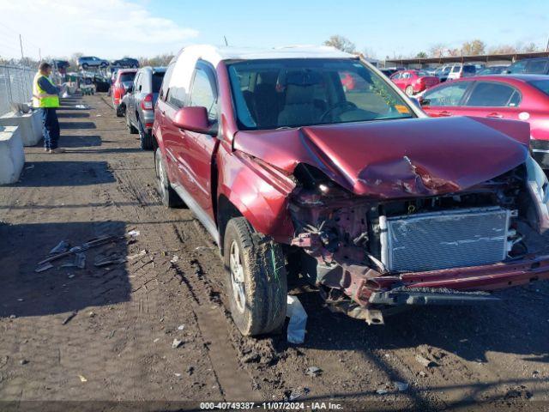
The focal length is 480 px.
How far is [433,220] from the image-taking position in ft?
10.2

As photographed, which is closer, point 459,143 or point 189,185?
point 459,143

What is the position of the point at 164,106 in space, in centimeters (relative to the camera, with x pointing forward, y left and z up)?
(629, 144, 131)

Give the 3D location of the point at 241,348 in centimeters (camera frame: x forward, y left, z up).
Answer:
(358, 25, -106)

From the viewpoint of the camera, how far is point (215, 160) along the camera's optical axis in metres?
4.08

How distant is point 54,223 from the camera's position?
6.44m

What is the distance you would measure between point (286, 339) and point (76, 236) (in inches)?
136

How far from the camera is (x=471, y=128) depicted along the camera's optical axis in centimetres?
359

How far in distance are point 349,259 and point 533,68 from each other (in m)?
19.3

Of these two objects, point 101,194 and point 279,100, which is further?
point 101,194

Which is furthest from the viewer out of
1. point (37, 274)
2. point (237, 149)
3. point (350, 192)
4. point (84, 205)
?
point (84, 205)

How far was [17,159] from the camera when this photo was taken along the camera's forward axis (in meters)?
8.99

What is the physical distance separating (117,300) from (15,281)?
119cm

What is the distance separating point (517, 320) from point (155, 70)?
9580 mm

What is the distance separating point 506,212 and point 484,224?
0.64 feet

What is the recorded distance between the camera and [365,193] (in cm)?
286

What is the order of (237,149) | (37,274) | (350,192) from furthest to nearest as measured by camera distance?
(37,274)
(237,149)
(350,192)

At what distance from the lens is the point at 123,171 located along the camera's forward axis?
9758 mm

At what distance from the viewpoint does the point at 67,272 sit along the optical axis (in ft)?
16.2

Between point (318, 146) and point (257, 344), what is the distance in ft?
5.14

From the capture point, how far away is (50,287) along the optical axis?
15.2 ft

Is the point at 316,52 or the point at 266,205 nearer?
the point at 266,205

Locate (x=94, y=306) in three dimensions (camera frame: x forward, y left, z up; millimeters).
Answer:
(4250, 1591, -892)
